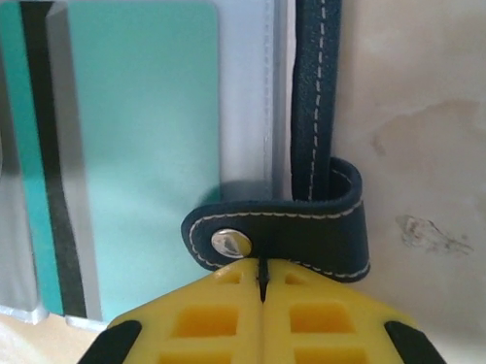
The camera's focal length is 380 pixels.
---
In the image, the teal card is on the left.
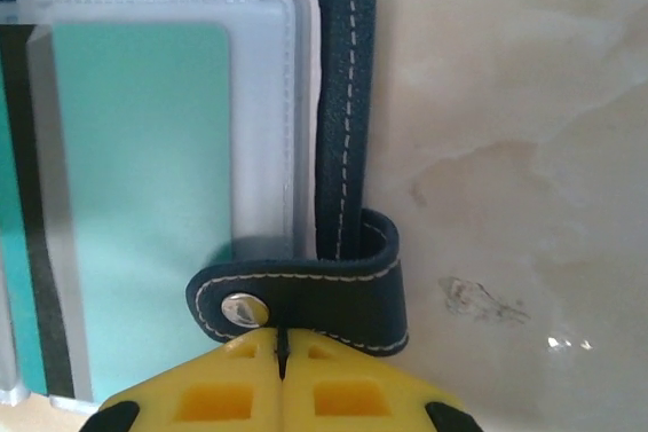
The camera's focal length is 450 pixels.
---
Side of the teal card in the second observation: left.
